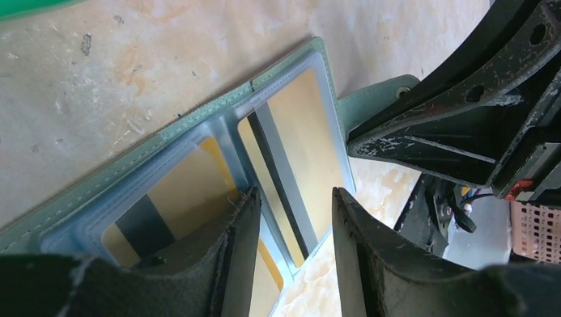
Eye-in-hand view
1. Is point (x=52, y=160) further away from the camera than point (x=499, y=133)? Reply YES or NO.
NO.
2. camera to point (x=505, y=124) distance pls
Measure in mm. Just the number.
163
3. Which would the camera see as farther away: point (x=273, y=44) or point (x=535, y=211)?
point (x=535, y=211)
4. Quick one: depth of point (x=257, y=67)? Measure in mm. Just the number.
155
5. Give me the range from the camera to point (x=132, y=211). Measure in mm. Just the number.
113
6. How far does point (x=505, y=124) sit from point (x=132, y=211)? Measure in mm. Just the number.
167
